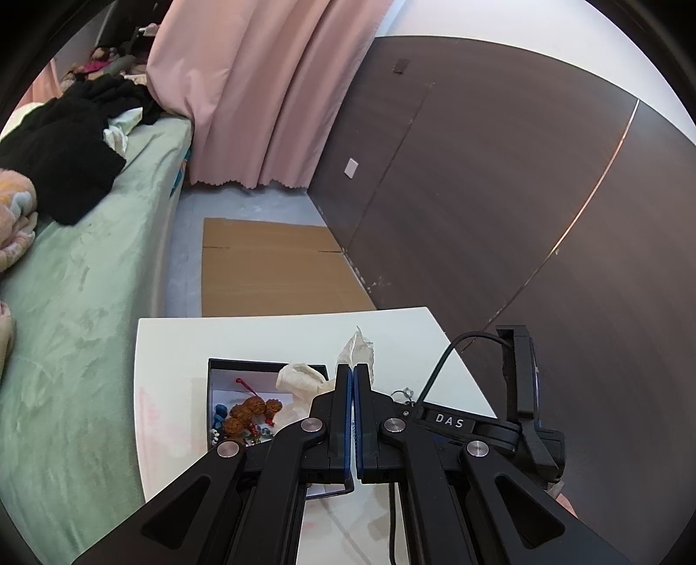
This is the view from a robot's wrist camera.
Check the photo: how much farther is the point at (309, 94) than the point at (510, 411), in cm?
by 92.7cm
How far is the point at (426, 198) from me, looking through this camera, in cm?
The camera is 85.2cm from the point at (426, 198).
How far away does the point at (321, 287) sit from the point where this was shot, in cm?
Around 106.8cm.
Can you tell how far the point at (423, 247) is from the camera, in cm?
That's 88.0cm.
depth from camera for the point at (314, 391)
Report lengths in cm.
The point at (314, 391) sits about 14.5cm away.
Is the gap between the camera and the point at (205, 125) smaller than 210cm?
Yep
